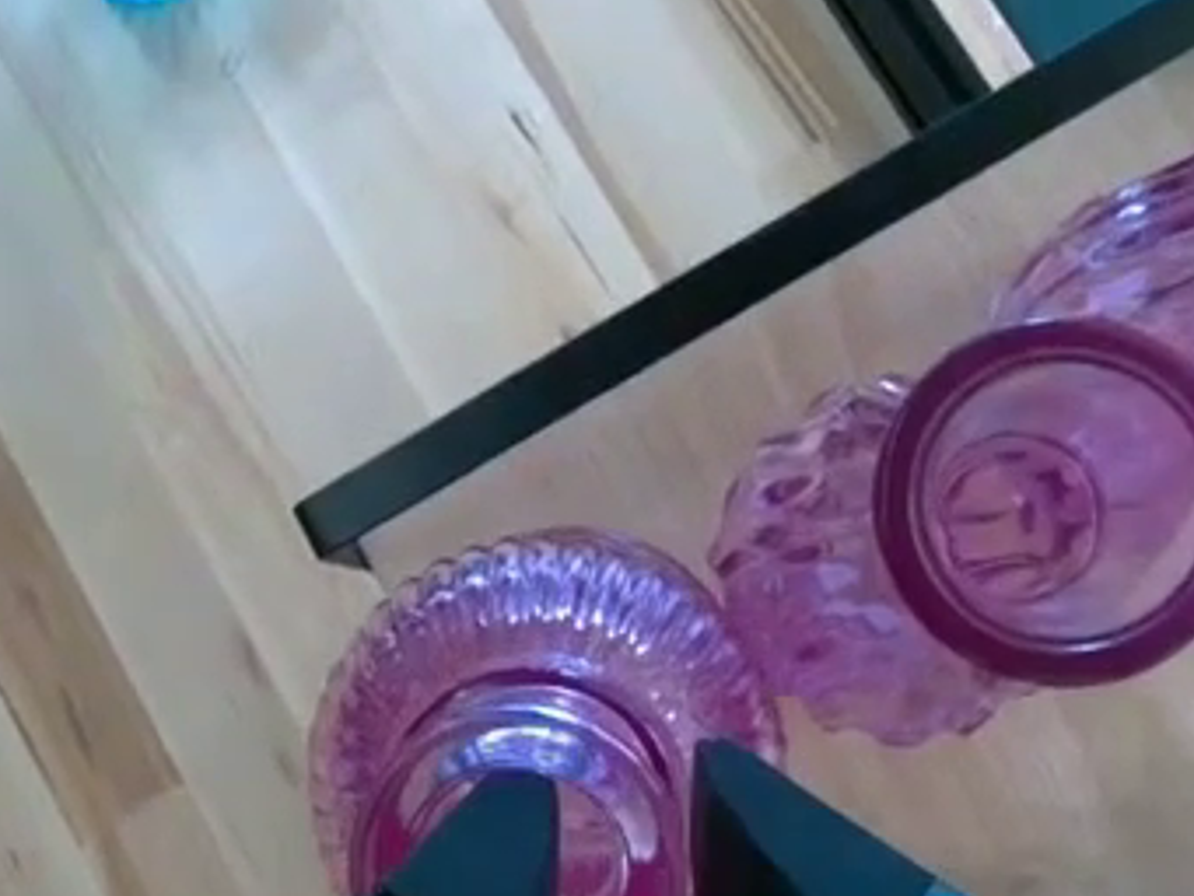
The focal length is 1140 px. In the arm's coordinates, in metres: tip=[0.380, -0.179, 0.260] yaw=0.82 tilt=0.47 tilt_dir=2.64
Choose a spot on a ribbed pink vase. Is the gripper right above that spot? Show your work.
Ribbed pink vase: at (544, 663)
Going straight down, the gripper lands at: (626, 791)
Gap right in the picture ≈ -0.007 m
Gap up in the picture ≈ 0.012 m
Picture right, in the arm's axes = (cos(yaw), sin(yaw)) = (cos(0.82), sin(0.82)) = (0.682, 0.731)
Picture up, in the arm's axes = (-sin(yaw), cos(yaw)) = (-0.731, 0.682)
Move = gap right · picture right + gap up · picture up = -0.007 · (0.682, 0.731) + 0.012 · (-0.731, 0.682) = (-0.014, 0.003) m
New position = tip + move = (0.380, -0.179) + (-0.014, 0.003) = (0.366, -0.176) m
Distance to move = √((-0.014)² + 0.003²) = 0.014 m
Lined up (within 0.02 m)? 0.014 < 0.02, so yes
